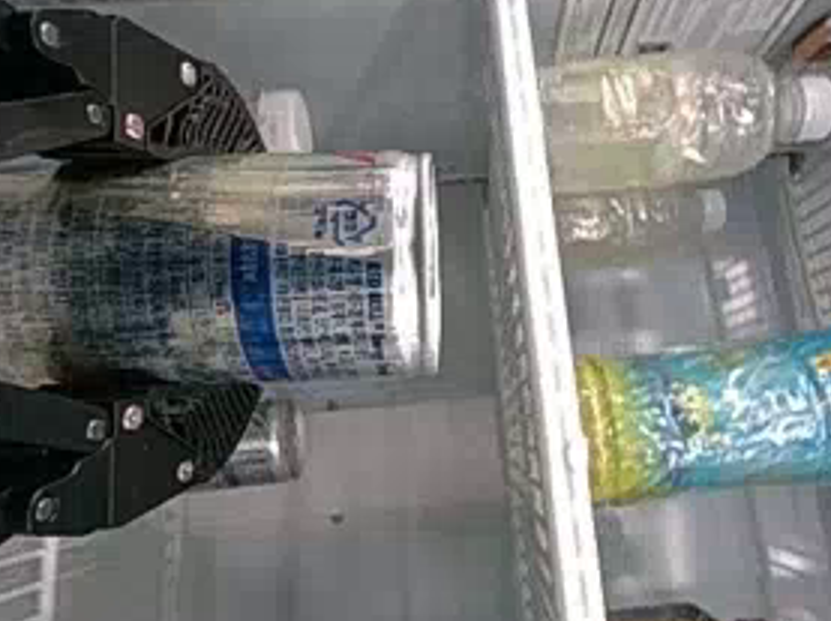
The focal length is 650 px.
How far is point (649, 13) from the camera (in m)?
0.364
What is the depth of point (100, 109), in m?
0.125
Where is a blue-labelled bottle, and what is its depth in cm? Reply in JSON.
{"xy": [820, 406], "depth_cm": 26.9}
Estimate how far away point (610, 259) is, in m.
0.430
